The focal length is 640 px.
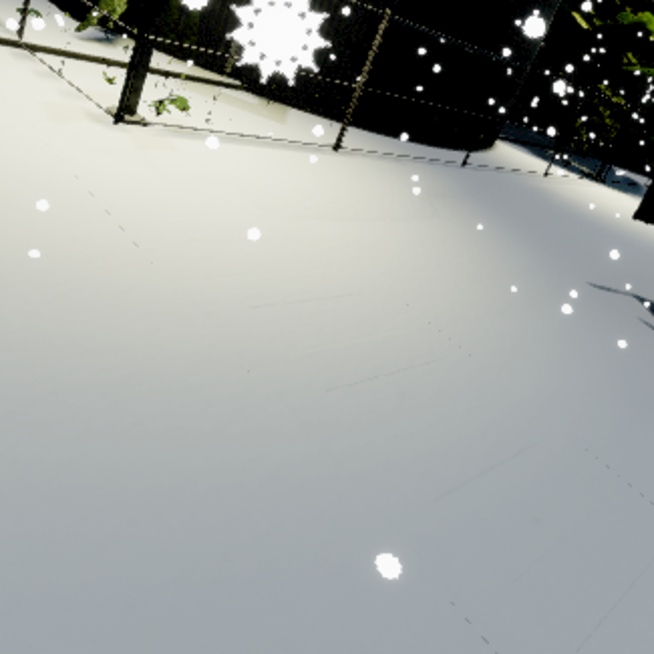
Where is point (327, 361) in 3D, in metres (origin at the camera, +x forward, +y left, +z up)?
(6.77, -0.02, -0.30)

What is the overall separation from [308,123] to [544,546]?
1159cm

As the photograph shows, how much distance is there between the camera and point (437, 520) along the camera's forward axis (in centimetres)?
541

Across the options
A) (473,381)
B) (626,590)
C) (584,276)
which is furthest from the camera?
(584,276)

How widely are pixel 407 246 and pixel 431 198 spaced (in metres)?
3.51

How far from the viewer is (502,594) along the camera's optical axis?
5.01 meters

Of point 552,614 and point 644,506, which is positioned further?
point 644,506

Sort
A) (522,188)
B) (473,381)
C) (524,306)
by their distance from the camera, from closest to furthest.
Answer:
1. (473,381)
2. (524,306)
3. (522,188)

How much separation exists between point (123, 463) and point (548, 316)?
7145 millimetres

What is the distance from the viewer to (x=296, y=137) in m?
13.3

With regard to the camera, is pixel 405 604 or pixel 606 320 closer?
pixel 405 604

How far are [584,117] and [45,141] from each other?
1925cm

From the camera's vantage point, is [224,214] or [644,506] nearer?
[644,506]

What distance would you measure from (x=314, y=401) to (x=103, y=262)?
2.68 m

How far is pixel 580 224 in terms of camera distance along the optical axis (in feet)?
54.2

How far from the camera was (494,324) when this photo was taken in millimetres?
8985

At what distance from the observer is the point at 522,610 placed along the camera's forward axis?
16.3 feet

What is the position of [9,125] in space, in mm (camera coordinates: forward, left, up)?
(8934, 4381, 2832)

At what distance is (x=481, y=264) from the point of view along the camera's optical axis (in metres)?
11.0

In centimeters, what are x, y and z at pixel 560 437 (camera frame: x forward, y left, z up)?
(710, -253, -114)

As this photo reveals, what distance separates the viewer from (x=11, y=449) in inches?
181

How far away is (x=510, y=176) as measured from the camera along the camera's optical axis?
59.9 feet

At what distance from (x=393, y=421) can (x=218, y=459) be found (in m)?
1.84
